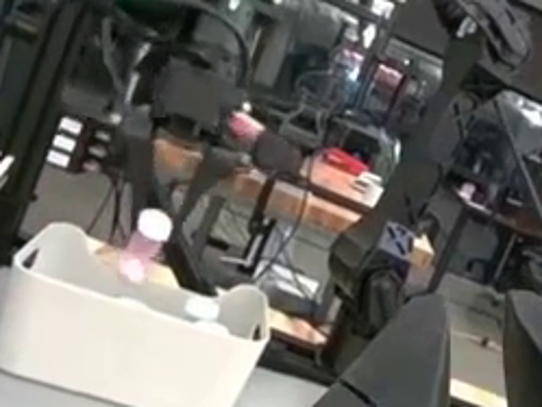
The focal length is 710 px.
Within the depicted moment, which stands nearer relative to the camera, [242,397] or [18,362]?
[18,362]

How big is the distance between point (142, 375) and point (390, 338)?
1.601 feet

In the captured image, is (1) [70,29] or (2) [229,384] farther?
(1) [70,29]

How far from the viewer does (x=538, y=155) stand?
13.650 feet

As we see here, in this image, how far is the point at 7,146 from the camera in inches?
27.89

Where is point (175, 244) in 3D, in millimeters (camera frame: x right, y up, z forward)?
(-86, -39, 709)

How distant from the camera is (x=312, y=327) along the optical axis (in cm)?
80.6

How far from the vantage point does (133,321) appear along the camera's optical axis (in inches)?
21.20

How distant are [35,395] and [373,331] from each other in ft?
1.011

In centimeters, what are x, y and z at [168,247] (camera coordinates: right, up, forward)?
(-9.3, -4.2, 71.3)

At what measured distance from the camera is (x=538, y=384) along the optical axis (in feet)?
0.260

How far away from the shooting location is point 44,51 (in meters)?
0.688

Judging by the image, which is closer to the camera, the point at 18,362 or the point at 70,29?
the point at 18,362

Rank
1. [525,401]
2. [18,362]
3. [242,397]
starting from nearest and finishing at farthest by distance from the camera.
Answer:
[525,401]
[18,362]
[242,397]

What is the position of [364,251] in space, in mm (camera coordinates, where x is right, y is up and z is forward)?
(90, -45, 673)

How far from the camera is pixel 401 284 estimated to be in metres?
0.681

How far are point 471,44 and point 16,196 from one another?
1.464ft

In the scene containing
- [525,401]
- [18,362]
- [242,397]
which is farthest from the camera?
[242,397]

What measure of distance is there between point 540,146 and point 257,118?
3.934 metres

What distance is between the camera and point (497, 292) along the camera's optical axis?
4.111 m

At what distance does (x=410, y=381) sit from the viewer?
0.243ft

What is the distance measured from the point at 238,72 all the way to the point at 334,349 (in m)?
0.298

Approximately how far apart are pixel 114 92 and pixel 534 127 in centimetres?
390.2
